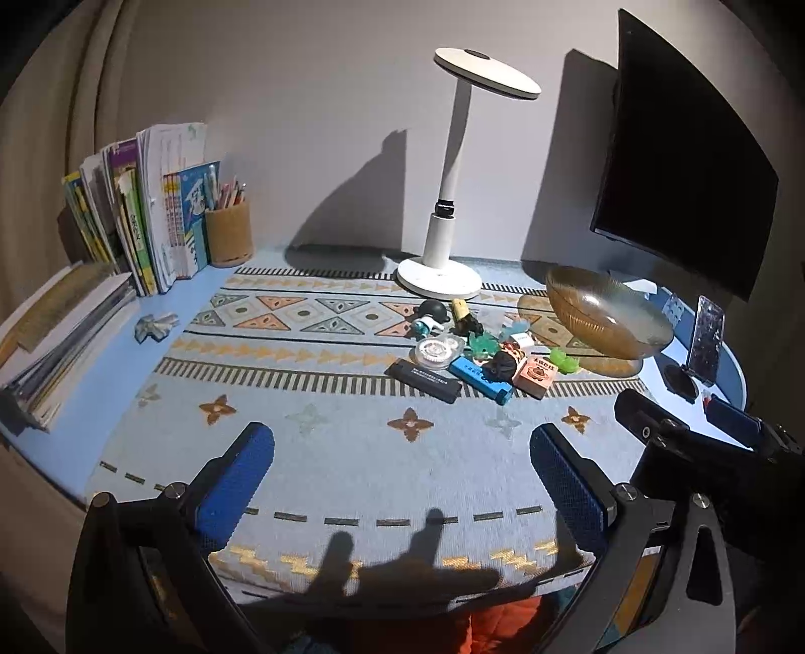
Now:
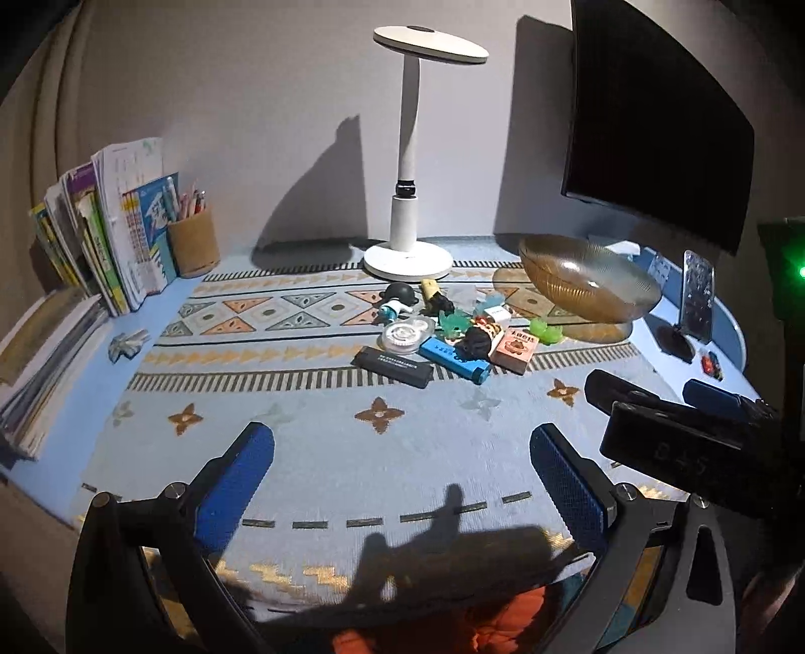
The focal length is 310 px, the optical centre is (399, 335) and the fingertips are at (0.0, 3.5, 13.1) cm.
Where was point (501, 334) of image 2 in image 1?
[524, 360]
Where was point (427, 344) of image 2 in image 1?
[457, 363]
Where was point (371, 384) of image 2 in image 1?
[403, 394]
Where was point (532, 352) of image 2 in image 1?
[552, 380]
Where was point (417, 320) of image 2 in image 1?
[448, 338]
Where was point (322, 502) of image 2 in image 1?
[354, 501]
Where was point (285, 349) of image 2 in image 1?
[320, 352]
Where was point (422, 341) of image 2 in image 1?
[453, 359]
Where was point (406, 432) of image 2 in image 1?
[434, 443]
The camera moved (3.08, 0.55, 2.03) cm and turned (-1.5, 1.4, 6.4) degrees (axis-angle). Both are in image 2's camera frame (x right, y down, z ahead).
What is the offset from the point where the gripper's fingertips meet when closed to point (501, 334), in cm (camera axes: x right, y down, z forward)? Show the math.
In image 1: (524, 360)
Lens distortion: too large to triangulate
Estimated depth ≈ 35.6 cm
Right of the camera ≈ 12.2 cm
Down from the camera ≈ -0.2 cm
From the fingertips = (right, down, depth) - fingertips = (12.2, -0.2, 35.6) - (0.0, 3.5, 13.1) = (12.2, -3.7, 22.5) cm
Between the fingers? no
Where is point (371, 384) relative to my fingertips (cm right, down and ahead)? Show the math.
In image 1: (403, 394)
Lens distortion: small
With the camera's turn undone = (403, 394) rotated by (1.5, -1.4, -6.4) degrees = (402, 385)
Parallax in x = 402 - 371 = 31 px
Pixels from centre = 402 - 399 = 3 px
Depth = (focal length · move right - pixels from centre · move ahead) / parallax = (310 · 3.08 - 3 · 2.03) / 31 = (954.8 - 6.09) / 31 = 948.71 / 31 = 30.6 cm
Right of the camera = (x - centre x) · depth / focal length = (371 - 399) · 30.6 / 310 = -2.8 cm
Down from the camera = (y - centre y) · depth / focal length = (384 - 335) · 30.6 / 310 = 4.8 cm
From the fingertips = (right, down, depth) - fingertips = (-2.8, 4.8, 30.6) - (0.0, 3.5, 13.1) = (-2.8, 1.3, 17.5) cm
Between the fingers? no
